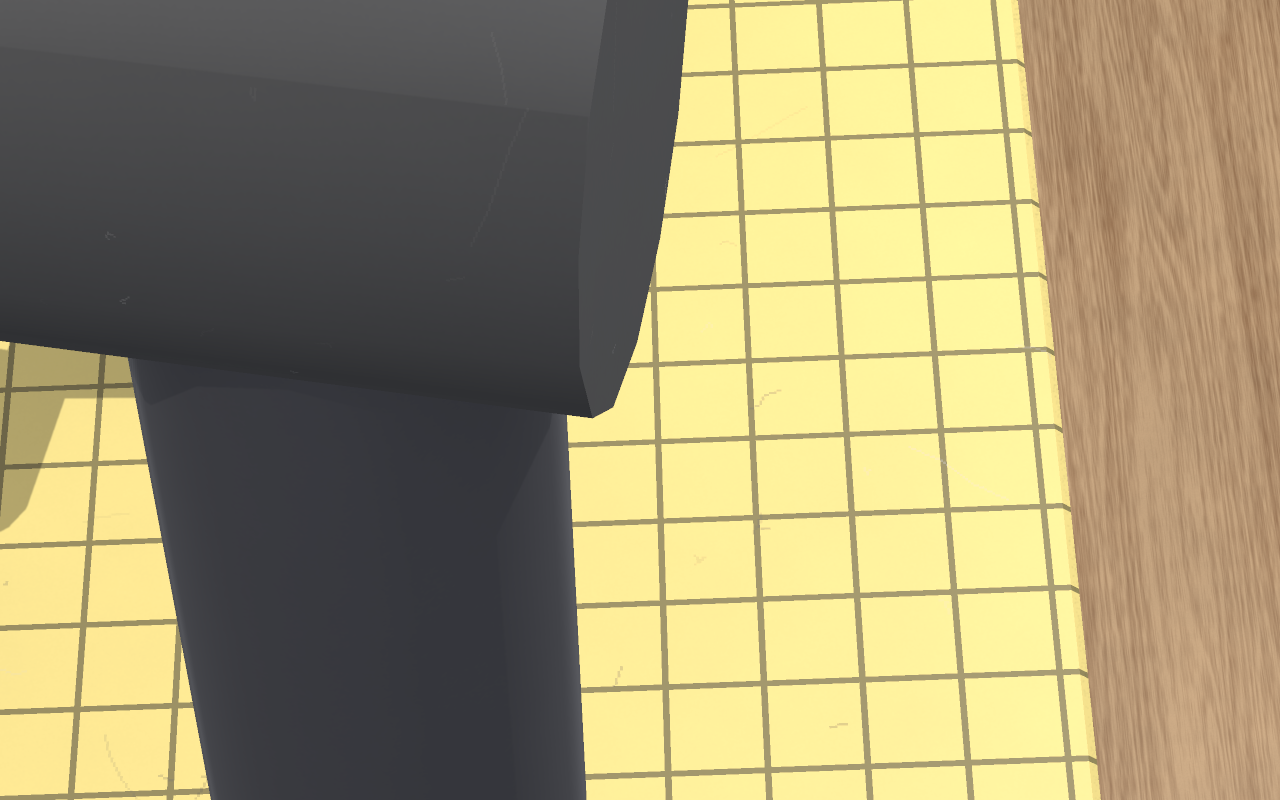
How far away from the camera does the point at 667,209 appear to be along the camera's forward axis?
3.067 feet

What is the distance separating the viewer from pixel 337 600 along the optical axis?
0.538 meters

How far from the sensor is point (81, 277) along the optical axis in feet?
1.568

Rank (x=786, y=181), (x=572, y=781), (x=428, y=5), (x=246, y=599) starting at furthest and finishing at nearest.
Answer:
(x=786, y=181) > (x=572, y=781) > (x=246, y=599) > (x=428, y=5)

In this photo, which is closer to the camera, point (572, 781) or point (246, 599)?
point (246, 599)

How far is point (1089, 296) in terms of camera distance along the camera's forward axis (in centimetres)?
194.6

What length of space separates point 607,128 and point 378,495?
0.077 meters

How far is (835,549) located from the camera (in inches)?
34.50

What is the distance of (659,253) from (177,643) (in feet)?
0.517

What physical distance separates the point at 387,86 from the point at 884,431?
449 millimetres

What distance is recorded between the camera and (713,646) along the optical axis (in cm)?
86.3

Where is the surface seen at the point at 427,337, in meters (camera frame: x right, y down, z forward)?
(-0.027, -0.008, 0.474)

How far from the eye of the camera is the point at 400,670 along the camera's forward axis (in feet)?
1.813

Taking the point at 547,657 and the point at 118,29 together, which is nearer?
the point at 118,29

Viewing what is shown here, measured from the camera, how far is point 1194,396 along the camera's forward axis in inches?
75.11

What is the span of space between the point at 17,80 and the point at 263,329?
45 mm

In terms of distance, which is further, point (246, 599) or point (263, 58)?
point (246, 599)

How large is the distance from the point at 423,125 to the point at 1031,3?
5.349 ft

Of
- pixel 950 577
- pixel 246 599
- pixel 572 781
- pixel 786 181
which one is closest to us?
pixel 246 599

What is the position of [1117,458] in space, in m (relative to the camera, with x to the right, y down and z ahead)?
(0.242, 0.030, 1.888)

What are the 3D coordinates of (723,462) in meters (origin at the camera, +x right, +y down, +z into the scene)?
(0.020, 0.015, 0.891)

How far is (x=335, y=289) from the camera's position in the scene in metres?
0.471
